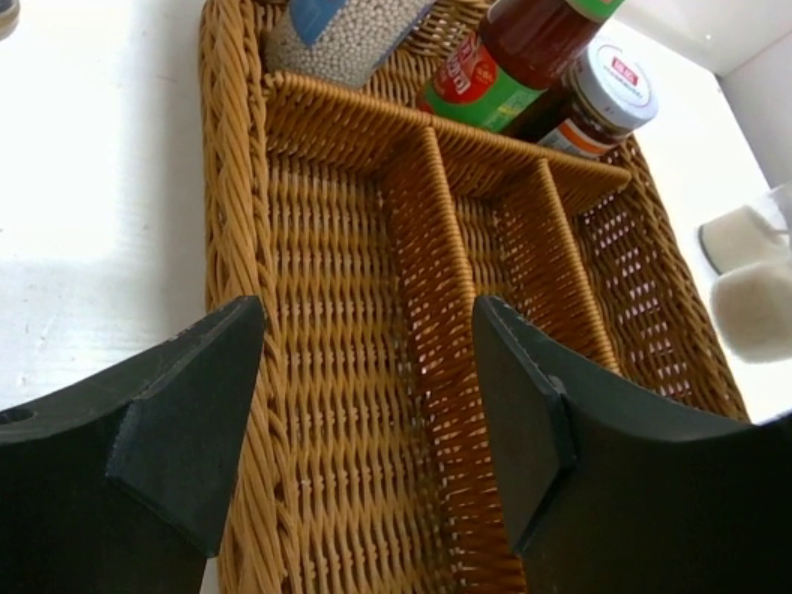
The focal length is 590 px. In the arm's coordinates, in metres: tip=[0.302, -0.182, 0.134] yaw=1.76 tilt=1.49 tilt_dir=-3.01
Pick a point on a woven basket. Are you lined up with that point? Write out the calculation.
Woven basket: pixel (366, 212)
Spot straight below the gripper: (270, 382)
Offset right in the image ≈ 0.064 m
Offset up in the image ≈ 0.124 m
Image right, in the arm's axes = (cos(yaw), sin(yaw)) = (cos(1.76), sin(1.76)) = (-0.188, 0.982)
Image up, in the arm's axes = (-sin(yaw), cos(yaw)) = (-0.982, -0.188)
Move = offset right × image right + offset up × image up = 0.064 × (-0.188, 0.982) + 0.124 × (-0.982, -0.188) = (-0.134, 0.040) m
Target = tip + move = (0.302, -0.182) + (-0.134, 0.040) = (0.168, -0.142) m
Length of the move = √((-0.134)² + 0.040²) = 0.140 m
Lined up (within 0.02 m)? 0.140 ≥ 0.02, so no
